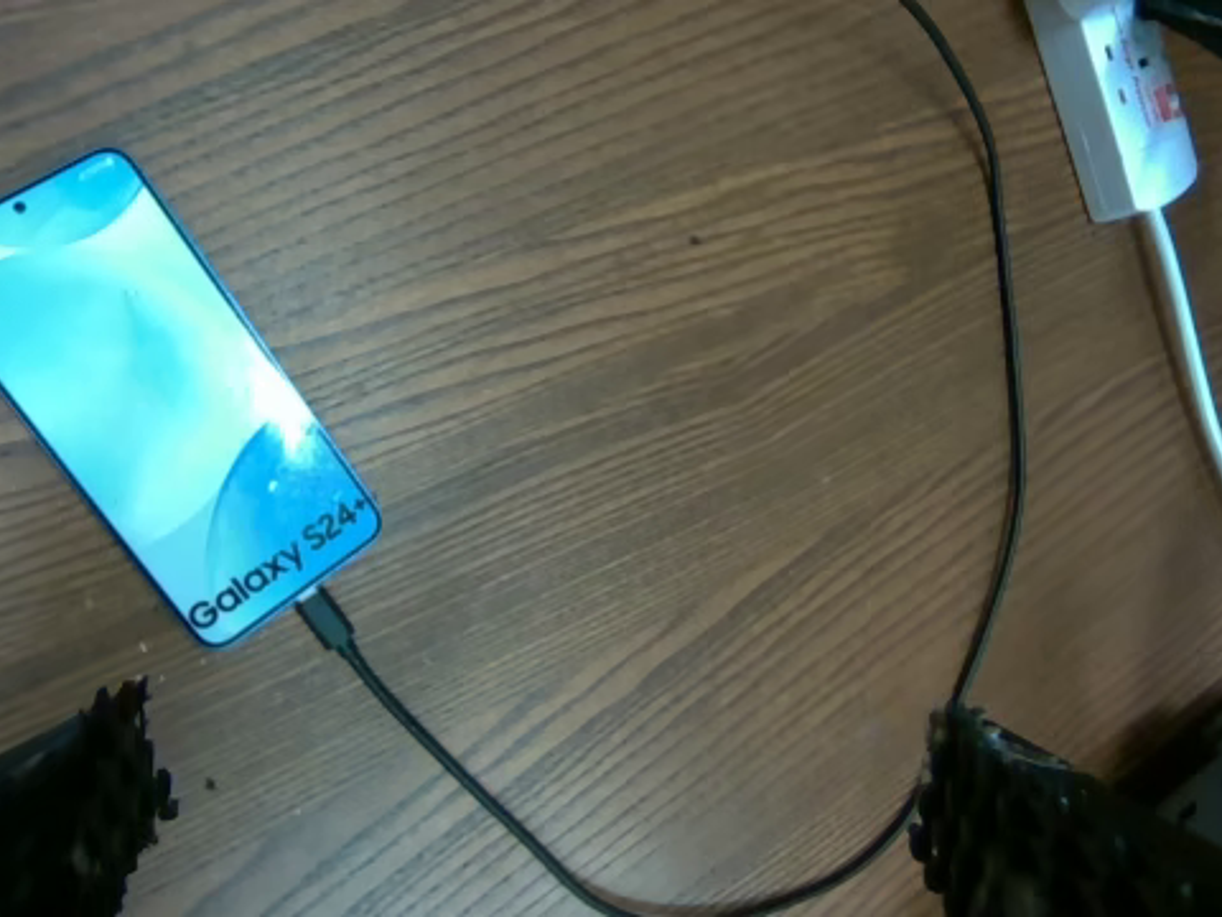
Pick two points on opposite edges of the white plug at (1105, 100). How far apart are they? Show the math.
True span ≈ 5.9 cm
Edges: (1060, 114), (1173, 81)
Span in pixels = √((1173 − 1060)² + (114 − 81)²) = 118 px
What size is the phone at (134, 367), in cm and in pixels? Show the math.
True span ≈ 15.6 cm
Edges: (8, 199), (302, 592)
Span in pixels = √((302 − 8)² + (592 − 199)²) = 491 px
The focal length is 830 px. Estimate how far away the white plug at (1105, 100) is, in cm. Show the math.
Distance from the camera = focal length × true span / span in pixels = 830 × 5.9 / 118 = 41.5 cm
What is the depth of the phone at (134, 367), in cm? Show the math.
Distance from the camera = focal length × true span / span in pixels = 830 × 15.6 / 491 = 26.4 cm
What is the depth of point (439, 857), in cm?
31.4
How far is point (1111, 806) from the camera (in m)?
0.070
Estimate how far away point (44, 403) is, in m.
0.262
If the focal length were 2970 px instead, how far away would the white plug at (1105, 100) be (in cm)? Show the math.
Distance from the camera = focal length × true span / span in pixels = 2970 × 5.9 / 118 = 148.5 cm
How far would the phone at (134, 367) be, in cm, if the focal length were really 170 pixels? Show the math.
Distance from the camera = focal length × true span / span in pixels = 170 × 15.6 / 491 = 5.4 cm
